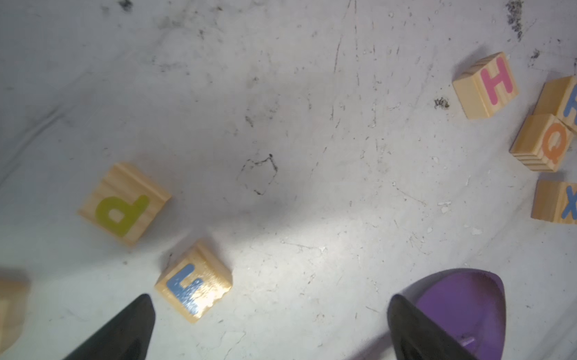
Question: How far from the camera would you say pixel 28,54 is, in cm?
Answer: 10.6 cm.

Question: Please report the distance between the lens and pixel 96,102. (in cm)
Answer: 11.6 cm.

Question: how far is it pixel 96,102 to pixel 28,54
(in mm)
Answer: 36 mm.

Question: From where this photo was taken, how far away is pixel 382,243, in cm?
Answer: 17.1 cm.

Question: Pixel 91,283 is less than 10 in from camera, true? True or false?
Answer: True.

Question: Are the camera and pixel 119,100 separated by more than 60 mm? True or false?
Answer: True.

